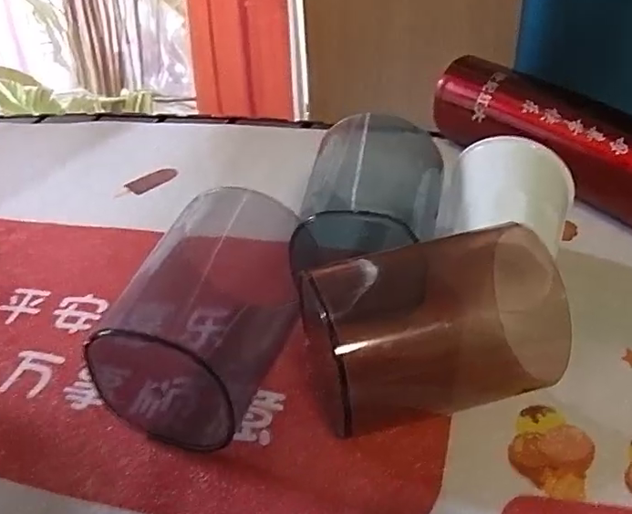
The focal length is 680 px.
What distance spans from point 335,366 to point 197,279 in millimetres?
64

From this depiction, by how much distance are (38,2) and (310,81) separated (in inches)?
11.50

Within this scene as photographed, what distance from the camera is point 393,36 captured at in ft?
1.92

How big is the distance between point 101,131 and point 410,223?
0.29 metres

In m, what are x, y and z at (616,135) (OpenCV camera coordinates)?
(0.173, -0.076, 0.366)

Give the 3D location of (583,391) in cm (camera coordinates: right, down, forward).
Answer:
(11.8, 5.5, 28.0)

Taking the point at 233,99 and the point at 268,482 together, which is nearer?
the point at 268,482

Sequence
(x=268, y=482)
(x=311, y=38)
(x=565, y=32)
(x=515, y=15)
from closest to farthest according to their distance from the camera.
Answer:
(x=268, y=482) < (x=565, y=32) < (x=515, y=15) < (x=311, y=38)

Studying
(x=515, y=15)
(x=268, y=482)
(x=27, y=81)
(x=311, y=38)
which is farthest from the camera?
(x=27, y=81)

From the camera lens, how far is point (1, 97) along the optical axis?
70.8 cm

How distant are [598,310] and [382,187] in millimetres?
127

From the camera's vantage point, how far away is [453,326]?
24.2 centimetres

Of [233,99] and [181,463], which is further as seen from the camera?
[233,99]

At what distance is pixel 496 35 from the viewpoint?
1.761 feet

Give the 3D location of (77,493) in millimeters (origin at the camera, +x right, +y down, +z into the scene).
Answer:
(-93, 90, 242)

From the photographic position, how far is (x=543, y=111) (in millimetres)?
393

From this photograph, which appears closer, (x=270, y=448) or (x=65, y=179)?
(x=270, y=448)

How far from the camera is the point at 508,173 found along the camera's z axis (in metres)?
0.31

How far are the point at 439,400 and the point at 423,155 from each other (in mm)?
128

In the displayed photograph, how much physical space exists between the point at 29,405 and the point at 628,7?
1.350 ft

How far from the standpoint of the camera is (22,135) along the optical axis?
49.6cm

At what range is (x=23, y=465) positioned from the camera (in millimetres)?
252

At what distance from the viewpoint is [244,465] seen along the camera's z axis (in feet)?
0.83
